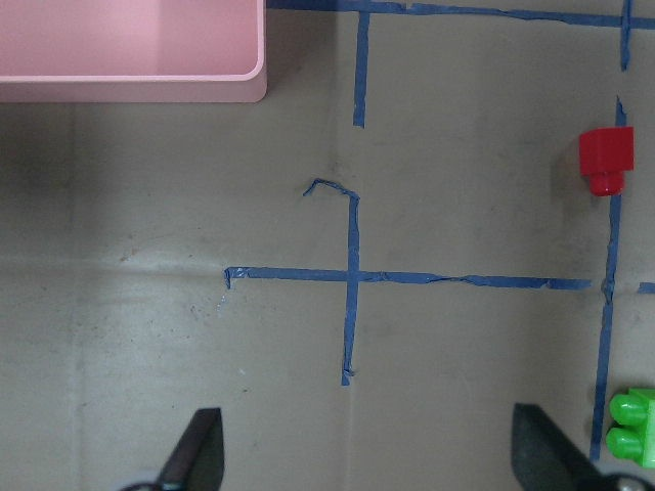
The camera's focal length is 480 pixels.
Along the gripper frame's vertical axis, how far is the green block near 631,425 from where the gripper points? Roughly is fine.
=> Down: 13 cm
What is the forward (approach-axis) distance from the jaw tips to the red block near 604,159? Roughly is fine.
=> 25 cm
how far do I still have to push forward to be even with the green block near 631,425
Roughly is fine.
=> 26 cm
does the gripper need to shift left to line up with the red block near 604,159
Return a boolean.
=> False
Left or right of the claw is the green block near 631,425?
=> Right
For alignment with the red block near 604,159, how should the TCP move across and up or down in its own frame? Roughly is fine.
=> Right: 22 cm / up: 10 cm
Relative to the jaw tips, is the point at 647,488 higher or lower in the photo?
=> Lower
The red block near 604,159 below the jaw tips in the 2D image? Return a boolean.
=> False
